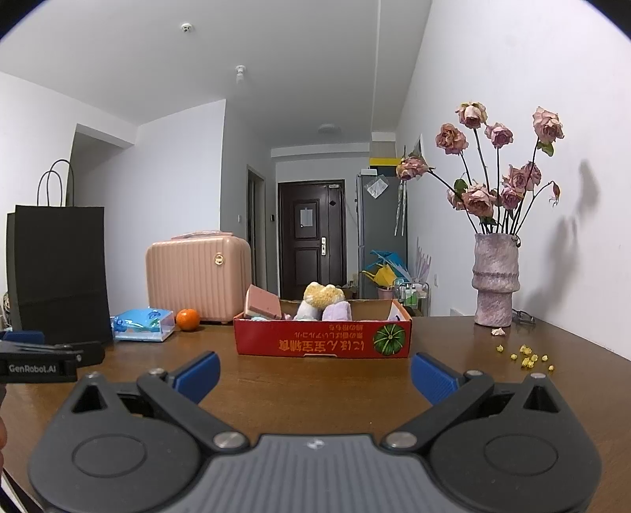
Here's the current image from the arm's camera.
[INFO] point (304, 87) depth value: 2683 millimeters.
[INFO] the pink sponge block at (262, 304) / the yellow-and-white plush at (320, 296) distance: 143 millimeters.
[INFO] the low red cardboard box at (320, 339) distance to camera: 525 millimeters.
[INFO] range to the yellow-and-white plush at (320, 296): 672 millimeters.
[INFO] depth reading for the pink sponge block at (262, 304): 599 millimeters.
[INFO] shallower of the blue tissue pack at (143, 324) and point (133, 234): The blue tissue pack at (143, 324).
